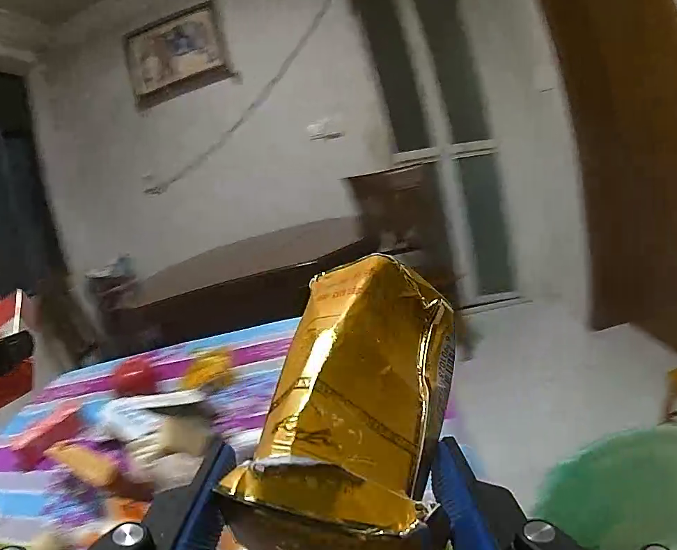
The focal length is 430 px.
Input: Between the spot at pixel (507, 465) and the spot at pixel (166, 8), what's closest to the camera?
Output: the spot at pixel (507, 465)
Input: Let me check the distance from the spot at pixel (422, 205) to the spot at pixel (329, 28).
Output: 1.15 m
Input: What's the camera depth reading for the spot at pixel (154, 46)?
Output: 2.11 m
